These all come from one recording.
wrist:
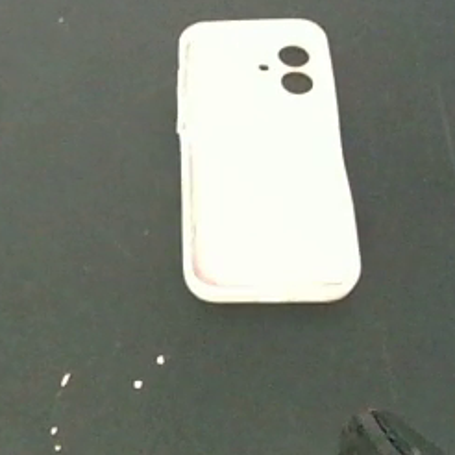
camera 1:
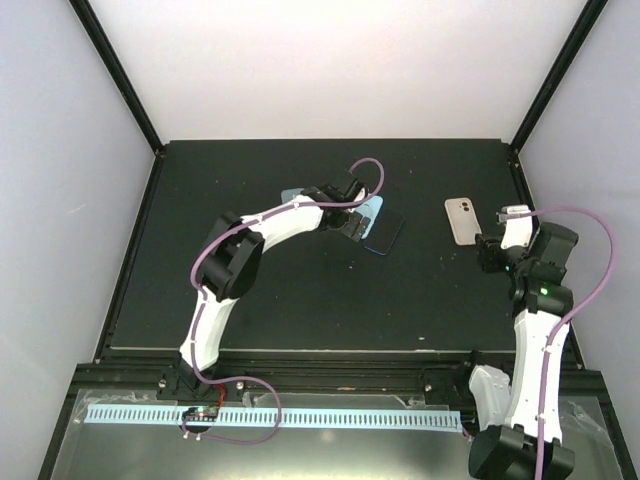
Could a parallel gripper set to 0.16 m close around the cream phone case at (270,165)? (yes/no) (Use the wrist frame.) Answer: Yes
